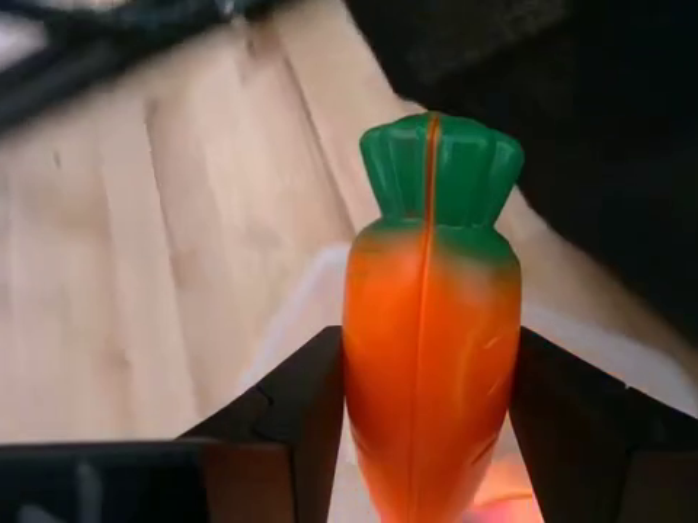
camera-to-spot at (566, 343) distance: 10.4 inches
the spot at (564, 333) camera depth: 10.5 inches
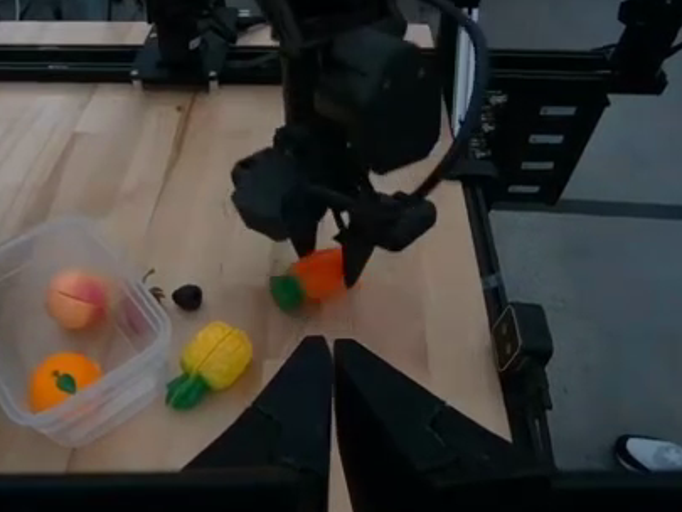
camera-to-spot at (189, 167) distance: 25.0 inches
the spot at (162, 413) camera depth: 16.6 inches
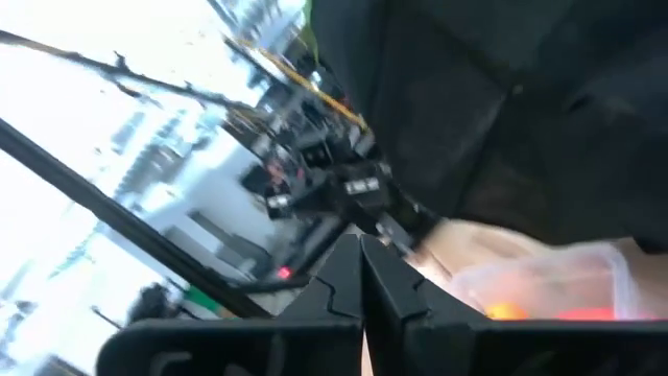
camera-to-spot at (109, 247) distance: 151.5 inches
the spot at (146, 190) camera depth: 148.5 inches
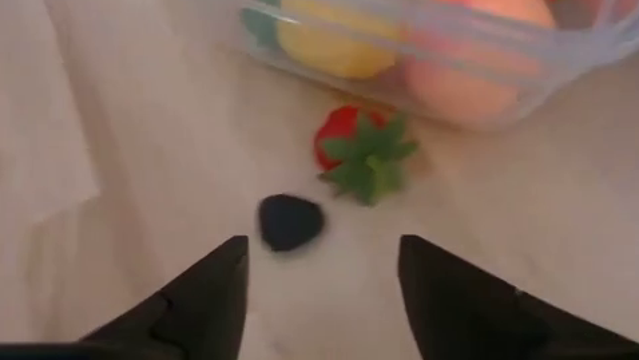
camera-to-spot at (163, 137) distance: 8.2 inches
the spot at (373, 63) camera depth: 6.8 inches
